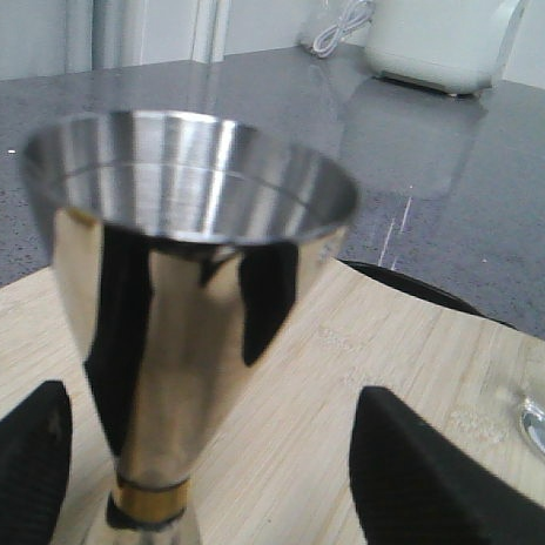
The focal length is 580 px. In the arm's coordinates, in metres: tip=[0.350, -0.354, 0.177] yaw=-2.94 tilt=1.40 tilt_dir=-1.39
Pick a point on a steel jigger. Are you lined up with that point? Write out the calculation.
Steel jigger: pixel (182, 318)
Spot straight below the gripper: (214, 422)
Error right in the image ≈ -0.009 m
Error up in the image ≈ -0.028 m (measured parallel to the ground, though from here the point appears above the landing spot)
Image right, in the arm's axes = (cos(yaw), sin(yaw)) = (cos(-2.94), sin(-2.94)) = (-0.980, -0.200)
Image up, in the arm's axes = (-sin(yaw), cos(yaw)) = (0.200, -0.980)
Move = error right * image right + error up * image up = -0.009 * (-0.980, -0.200) + (-0.028) * (0.200, -0.980) = (0.003, 0.029) m
New position = tip + move = (0.350, -0.354) + (0.003, 0.029) = (0.353, -0.325) m
Length of the move = sqrt(0.003^2 + 0.029^2) = 0.029 m
Lined up (within 0.02 m)? 0.029 >= 0.02, so no
